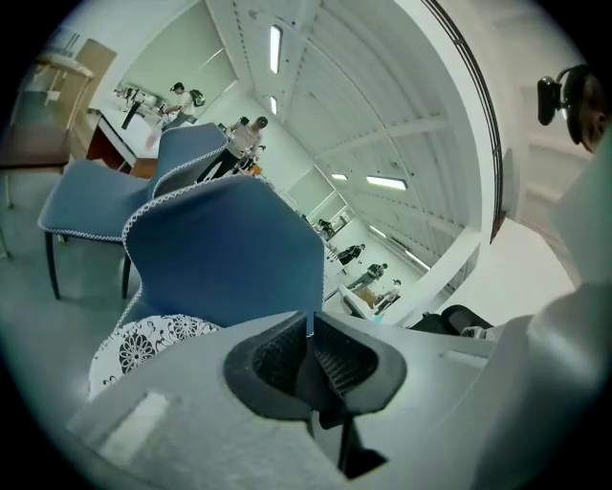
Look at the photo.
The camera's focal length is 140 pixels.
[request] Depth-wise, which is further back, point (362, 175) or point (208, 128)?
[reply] Point (362, 175).
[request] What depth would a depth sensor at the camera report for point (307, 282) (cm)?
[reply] 34.1 cm.
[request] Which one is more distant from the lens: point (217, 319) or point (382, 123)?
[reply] Point (382, 123).
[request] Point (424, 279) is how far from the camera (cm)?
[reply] 151.2 cm.
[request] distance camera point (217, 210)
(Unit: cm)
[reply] 22.4 cm.
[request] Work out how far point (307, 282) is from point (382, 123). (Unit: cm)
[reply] 261.5 cm.
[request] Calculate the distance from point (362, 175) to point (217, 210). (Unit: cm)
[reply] 441.7 cm.
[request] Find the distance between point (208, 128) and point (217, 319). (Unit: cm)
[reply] 61.6 cm.
